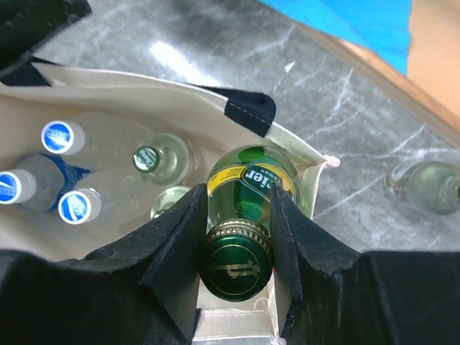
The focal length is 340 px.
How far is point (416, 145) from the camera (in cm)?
50.1
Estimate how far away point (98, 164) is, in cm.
36.5
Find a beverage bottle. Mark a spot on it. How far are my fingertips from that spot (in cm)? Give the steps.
Where the fingertips would meet: pixel (237, 191), depth ≈ 14.9 cm
Beverage bottle: pixel (39, 181), depth ≈ 33.0 cm
Forward = object depth − fingertip depth = 33.0 − 14.9 = 18.1 cm
Right of the fingertips ≈ -20.1 cm
Down from the fingertips ≈ 1.3 cm
Straight-line distance = √(forward² + right² + down²) = √(18.1² + (-20.1)² + 1.3²) = 27.1 cm
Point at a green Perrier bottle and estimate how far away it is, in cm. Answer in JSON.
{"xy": [236, 248], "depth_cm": 11.6}
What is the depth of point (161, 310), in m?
0.070
